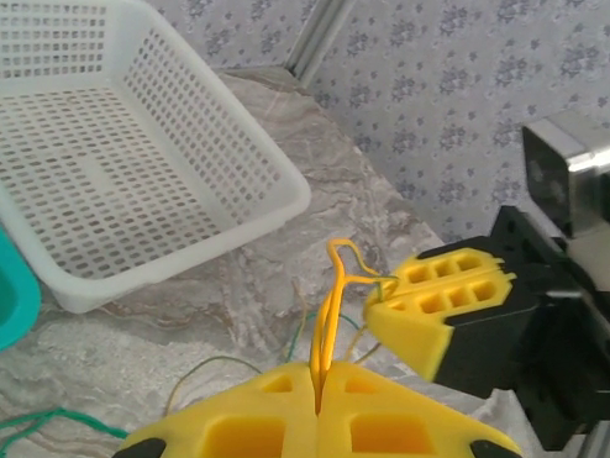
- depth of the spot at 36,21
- ~497 mm
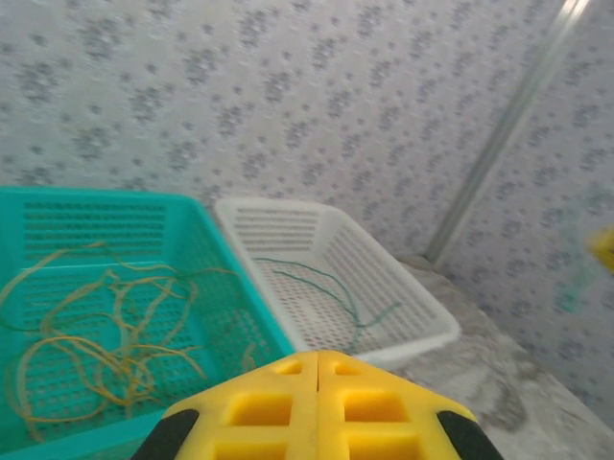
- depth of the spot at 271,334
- ~386 mm
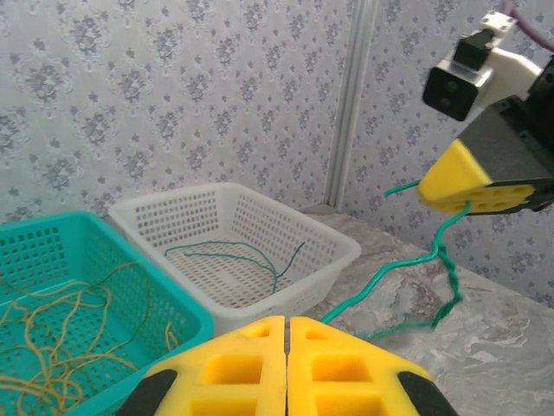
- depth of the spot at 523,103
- ~216 mm
